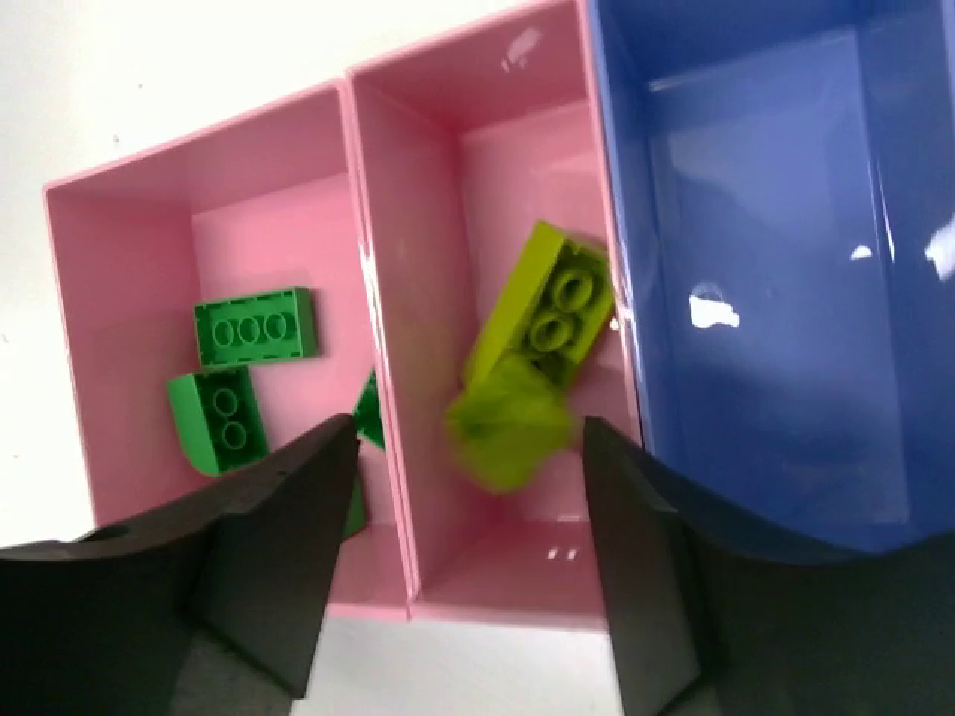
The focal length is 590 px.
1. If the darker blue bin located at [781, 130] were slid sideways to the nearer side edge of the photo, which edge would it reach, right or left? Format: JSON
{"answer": "right"}
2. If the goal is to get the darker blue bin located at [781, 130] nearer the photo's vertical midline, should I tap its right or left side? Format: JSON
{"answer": "right"}
